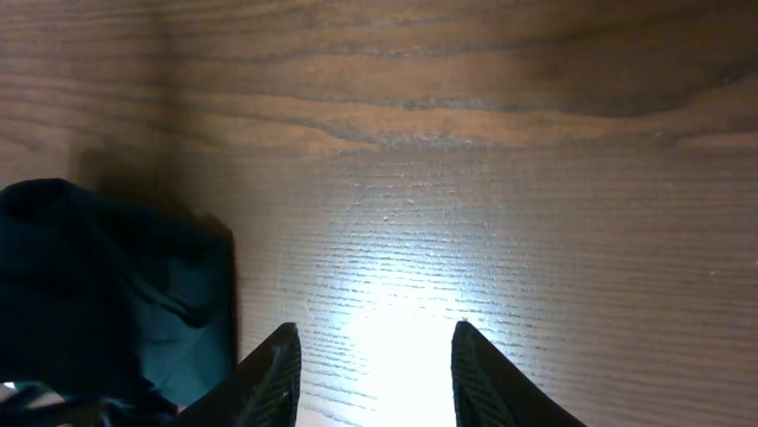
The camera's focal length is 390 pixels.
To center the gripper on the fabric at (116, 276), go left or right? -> left
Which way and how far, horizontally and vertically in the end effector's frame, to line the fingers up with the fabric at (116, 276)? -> left by 156 millimetres, down by 60 millimetres
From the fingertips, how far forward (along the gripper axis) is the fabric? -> 119 millimetres
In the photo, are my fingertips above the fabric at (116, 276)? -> no
